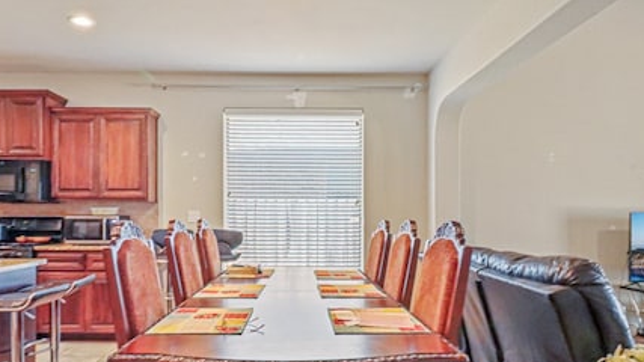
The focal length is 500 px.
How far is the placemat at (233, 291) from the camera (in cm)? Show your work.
Edges: (199, 290), (262, 291)
Actual span ≈ 33.4 cm
Apparent span = √((262 − 199)² + (291 − 290)²) = 63 px
Depth = focal length × actual span / apparent span = 500 × 33.4 / 63 = 265.1 cm
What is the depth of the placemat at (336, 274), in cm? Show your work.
Edges: (314, 274), (363, 274)
Actual span ≈ 32.3 cm
Apparent span = 363 − 314 = 49 px
Depth = focal length × actual span / apparent span = 500 × 32.3 / 49 = 329.6 cm
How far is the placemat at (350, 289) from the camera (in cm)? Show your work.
Edges: (317, 290), (381, 290)
Actual span ≈ 33.0 cm
Apparent span = 381 − 317 = 64 px
Depth = focal length × actual span / apparent span = 500 × 33.0 / 64 = 257.8 cm
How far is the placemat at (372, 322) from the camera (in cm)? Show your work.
Edges: (330, 322), (421, 322)
Actual span ≈ 35.0 cm
Apparent span = 421 − 330 = 91 px
Depth = focal length × actual span / apparent span = 500 × 35.0 / 91 = 192.3 cm
